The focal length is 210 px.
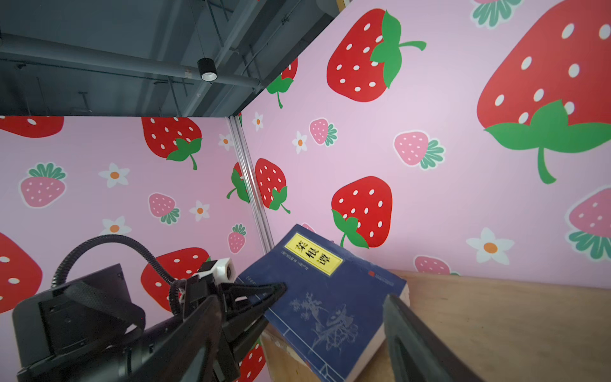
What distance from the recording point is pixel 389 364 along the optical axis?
19.5 cm

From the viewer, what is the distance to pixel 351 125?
1.737 ft

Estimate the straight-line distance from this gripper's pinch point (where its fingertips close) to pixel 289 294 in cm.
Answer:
18.0

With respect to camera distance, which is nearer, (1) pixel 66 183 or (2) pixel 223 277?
(2) pixel 223 277

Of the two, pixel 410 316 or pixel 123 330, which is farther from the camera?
pixel 123 330

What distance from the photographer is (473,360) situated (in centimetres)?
17.3

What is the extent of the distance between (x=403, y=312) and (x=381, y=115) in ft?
1.507

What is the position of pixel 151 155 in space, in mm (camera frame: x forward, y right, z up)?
(641, -451, 87)

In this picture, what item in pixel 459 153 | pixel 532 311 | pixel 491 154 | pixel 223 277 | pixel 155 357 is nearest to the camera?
pixel 155 357

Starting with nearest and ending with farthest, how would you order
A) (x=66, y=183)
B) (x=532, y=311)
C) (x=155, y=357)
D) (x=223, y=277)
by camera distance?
(x=155, y=357) → (x=532, y=311) → (x=223, y=277) → (x=66, y=183)

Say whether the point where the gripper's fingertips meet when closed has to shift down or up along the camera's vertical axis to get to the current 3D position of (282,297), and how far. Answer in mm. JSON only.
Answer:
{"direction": "down", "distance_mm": 74}

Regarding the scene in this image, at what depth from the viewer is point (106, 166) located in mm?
567

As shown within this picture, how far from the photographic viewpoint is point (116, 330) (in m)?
0.202

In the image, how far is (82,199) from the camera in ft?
1.720

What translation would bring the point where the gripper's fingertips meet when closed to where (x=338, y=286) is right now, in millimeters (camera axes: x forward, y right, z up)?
(163, 45, -62)

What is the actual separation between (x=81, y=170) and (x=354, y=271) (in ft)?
2.247

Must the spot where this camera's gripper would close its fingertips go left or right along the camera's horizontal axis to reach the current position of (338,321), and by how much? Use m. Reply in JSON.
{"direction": "right", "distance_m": 0.039}

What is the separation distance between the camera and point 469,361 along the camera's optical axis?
172 millimetres

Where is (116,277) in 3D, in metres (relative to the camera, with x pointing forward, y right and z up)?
(0.218, -0.189, -0.087)

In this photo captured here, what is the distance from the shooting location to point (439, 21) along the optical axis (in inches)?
14.74

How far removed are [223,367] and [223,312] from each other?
4.9 centimetres

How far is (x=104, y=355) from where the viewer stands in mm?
196

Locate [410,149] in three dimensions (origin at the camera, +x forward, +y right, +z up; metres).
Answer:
(0.443, 0.225, 0.072)

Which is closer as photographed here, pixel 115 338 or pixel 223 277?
pixel 115 338

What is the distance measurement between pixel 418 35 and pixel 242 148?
637 millimetres

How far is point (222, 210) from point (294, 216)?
0.256 m
